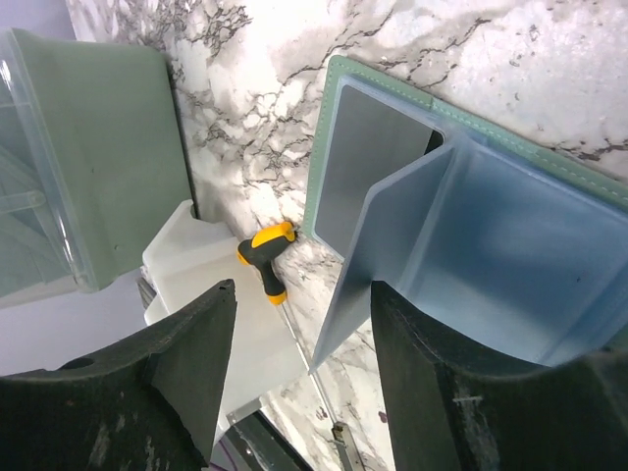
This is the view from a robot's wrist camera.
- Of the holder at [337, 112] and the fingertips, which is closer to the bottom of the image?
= the fingertips
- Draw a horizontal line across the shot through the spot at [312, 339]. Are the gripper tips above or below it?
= above
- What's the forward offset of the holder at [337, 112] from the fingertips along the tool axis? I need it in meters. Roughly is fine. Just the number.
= 0.08
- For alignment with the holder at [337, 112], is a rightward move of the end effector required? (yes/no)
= yes
